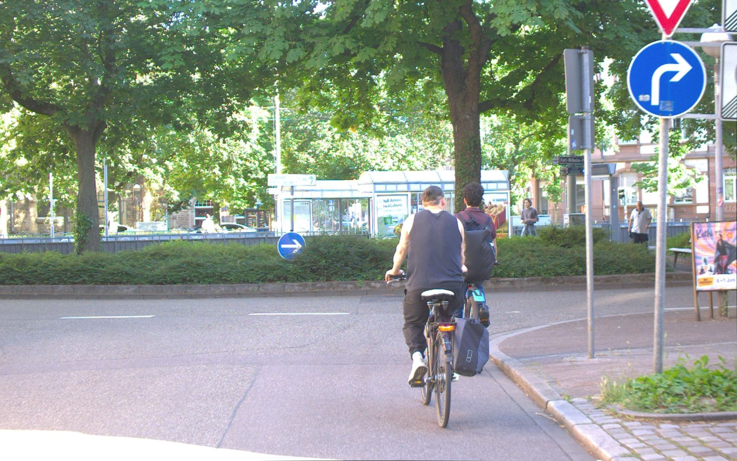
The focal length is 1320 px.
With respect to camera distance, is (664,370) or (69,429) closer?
(69,429)

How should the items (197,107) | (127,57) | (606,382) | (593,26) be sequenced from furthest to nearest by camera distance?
(197,107) > (127,57) > (593,26) > (606,382)

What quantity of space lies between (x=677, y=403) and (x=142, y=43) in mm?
19800

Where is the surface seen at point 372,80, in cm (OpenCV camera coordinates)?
(15, -330, 3017)

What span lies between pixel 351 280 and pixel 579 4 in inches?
276

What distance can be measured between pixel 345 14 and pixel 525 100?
18.1 feet

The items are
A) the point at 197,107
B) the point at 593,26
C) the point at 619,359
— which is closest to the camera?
the point at 619,359

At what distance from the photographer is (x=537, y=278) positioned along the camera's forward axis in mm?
26219

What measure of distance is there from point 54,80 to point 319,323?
48.2 ft

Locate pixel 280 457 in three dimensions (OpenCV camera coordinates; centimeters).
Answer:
(-54, 144, 825)

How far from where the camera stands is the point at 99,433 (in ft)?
30.4

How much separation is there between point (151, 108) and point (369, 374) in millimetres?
17875

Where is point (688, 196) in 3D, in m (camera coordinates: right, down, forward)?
(19.54, -1.75, 79.60)

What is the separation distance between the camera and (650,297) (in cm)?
2261

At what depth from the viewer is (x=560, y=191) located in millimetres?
78474

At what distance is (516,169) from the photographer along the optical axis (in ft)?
183

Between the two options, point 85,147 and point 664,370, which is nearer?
point 664,370

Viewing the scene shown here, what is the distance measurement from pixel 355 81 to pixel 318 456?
2285 cm

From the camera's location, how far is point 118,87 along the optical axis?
99.2ft

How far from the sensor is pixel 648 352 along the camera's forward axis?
1342 centimetres

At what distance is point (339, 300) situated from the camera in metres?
23.2

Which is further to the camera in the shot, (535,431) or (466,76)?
(466,76)

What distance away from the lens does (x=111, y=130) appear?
1210 inches
